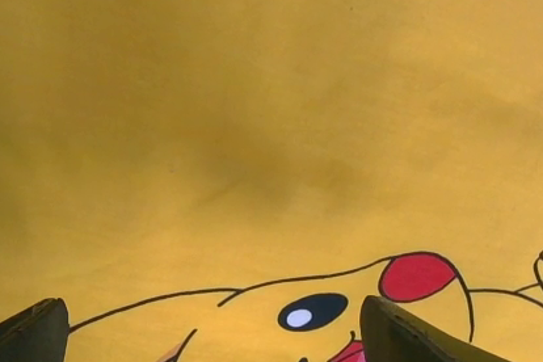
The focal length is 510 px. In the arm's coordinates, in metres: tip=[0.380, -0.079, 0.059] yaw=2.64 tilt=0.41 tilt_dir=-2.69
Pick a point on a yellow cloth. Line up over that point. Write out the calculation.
Yellow cloth: at (104, 118)
Going straight down, the gripper lands at: (186, 244)
Offset right in the image ≈ -0.024 m
Offset up in the image ≈ 0.047 m
Image right, in the arm's axes = (cos(yaw), sin(yaw)) = (cos(2.64), sin(2.64)) = (-0.877, 0.481)
Image up, in the arm's axes = (-sin(yaw), cos(yaw)) = (-0.481, -0.877)
Move = offset right · image right + offset up · image up = -0.024 · (-0.877, 0.481) + 0.047 · (-0.481, -0.877) = (-0.002, -0.053) m
Target = tip + move = (0.380, -0.079) + (-0.002, -0.053) = (0.378, -0.132) m
Length of the move = √((-0.002)² + (-0.053)²) = 0.053 m
Lined up to begin with (within 0.02 m)? 0.053 ≥ 0.02, so no
